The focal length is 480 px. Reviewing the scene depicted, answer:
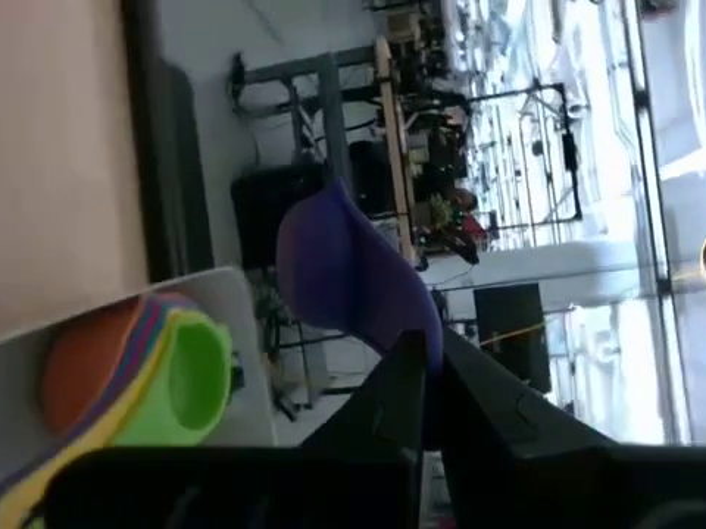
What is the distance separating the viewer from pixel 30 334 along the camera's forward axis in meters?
0.238

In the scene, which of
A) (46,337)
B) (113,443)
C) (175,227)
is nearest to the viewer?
(113,443)

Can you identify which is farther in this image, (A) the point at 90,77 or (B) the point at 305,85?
(B) the point at 305,85

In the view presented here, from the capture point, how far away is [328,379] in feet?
9.955

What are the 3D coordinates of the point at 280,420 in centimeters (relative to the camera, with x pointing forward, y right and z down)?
(264.6, -39.9, 86.8)

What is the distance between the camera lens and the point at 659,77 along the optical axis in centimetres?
310.1

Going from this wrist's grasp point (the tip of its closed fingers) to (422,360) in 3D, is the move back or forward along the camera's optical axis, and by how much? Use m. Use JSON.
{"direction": "back", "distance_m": 0.023}

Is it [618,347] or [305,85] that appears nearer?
[305,85]

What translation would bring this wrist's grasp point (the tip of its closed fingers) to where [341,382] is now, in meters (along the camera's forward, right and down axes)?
(3.076, -0.084, 0.773)

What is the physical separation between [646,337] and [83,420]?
3729 mm

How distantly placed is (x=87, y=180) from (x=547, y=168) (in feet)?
11.641

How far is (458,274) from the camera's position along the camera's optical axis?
315.0 cm

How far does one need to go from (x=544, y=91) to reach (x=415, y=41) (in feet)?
5.999

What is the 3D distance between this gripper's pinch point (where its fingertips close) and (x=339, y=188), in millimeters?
56

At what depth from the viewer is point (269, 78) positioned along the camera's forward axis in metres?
2.620

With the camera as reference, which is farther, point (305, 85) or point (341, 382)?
point (341, 382)

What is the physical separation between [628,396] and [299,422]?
2.309 metres

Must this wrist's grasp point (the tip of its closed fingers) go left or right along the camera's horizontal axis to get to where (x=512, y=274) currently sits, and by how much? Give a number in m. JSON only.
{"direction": "right", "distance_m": 1.184}

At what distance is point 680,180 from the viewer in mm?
2993

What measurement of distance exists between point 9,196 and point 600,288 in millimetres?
3663

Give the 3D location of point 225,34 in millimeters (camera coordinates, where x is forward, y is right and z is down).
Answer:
(2526, -665, -1210)

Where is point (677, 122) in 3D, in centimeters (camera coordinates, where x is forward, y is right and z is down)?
(301.2, 214.5, -93.8)

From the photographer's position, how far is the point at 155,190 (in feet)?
1.117

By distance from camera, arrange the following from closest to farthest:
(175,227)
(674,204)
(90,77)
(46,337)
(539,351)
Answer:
(46,337) < (90,77) < (175,227) < (539,351) < (674,204)

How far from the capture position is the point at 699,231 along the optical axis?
2.911m

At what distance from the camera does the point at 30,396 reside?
23.4 centimetres

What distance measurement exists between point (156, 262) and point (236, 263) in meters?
2.064
